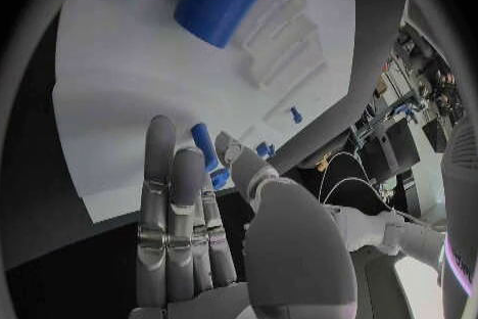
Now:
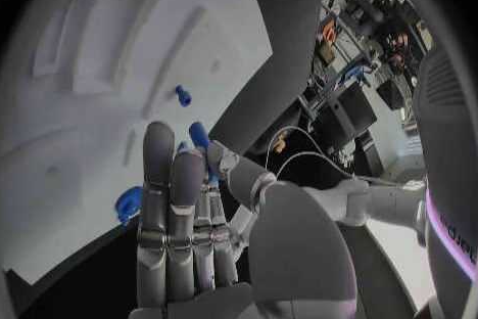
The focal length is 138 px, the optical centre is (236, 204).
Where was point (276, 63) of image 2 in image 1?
[345, 101]
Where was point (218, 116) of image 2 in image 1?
[297, 133]
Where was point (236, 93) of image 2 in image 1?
[314, 119]
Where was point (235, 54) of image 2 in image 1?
[326, 94]
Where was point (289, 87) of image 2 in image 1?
[348, 118]
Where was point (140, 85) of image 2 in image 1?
[274, 100]
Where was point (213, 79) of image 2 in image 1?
[309, 108]
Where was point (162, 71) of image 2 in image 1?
[289, 96]
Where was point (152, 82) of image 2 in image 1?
[280, 101]
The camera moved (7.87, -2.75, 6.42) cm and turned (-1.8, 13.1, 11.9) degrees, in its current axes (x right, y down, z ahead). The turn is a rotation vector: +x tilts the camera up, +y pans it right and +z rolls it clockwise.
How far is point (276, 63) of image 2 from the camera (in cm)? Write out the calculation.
Same point in image 1: (345, 101)
Lens distortion: too large to triangulate
Depth by eye ~ 21.5 cm
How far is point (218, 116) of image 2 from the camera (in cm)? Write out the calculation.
Same point in image 1: (297, 133)
Lens distortion: too large to triangulate
Depth by eye ~ 24.5 cm
